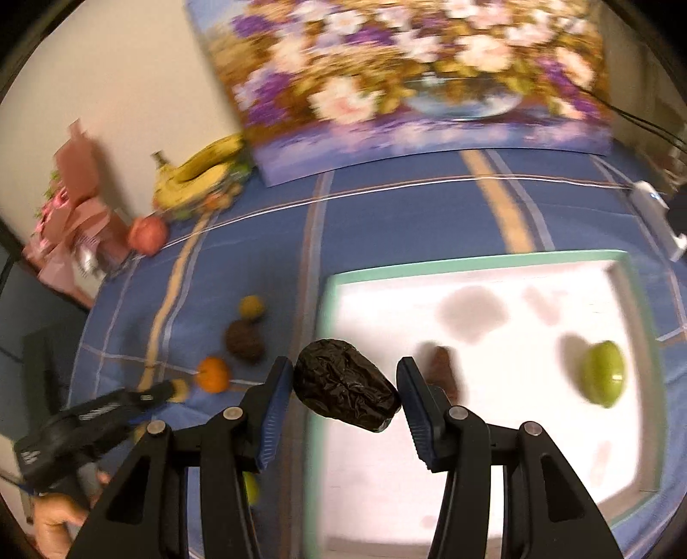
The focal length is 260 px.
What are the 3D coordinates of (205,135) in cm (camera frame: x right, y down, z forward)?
(-24.7, -28.9, 36.6)

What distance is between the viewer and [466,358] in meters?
0.18

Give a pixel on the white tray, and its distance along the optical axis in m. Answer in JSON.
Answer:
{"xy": [326, 301], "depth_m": 0.205}

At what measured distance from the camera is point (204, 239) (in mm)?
361

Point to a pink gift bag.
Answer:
(77,207)

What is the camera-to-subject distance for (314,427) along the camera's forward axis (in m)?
0.16

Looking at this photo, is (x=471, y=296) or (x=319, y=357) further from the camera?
(x=471, y=296)

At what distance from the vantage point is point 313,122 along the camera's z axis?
0.30 m

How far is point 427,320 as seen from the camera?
20.1 centimetres

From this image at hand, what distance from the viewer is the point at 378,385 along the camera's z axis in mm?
108

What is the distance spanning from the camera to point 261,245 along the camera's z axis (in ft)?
1.00

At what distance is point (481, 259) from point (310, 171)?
10.79 inches

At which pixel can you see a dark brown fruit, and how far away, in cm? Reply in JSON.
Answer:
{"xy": [442, 370], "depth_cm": 15.6}

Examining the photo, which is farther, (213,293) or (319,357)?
(213,293)

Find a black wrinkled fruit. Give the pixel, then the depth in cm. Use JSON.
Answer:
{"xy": [346, 383], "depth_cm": 10.9}

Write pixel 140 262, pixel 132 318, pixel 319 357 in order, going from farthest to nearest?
pixel 140 262
pixel 132 318
pixel 319 357

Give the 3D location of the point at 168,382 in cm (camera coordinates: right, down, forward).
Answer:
(-16.5, 8.3, 20.1)

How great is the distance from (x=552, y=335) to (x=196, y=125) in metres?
0.57

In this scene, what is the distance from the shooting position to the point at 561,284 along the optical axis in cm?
17.3

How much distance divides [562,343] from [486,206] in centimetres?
15.5

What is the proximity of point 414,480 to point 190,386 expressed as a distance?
235 millimetres

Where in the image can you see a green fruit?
(603, 374)

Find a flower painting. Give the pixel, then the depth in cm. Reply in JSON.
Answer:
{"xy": [408, 78], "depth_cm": 23.4}
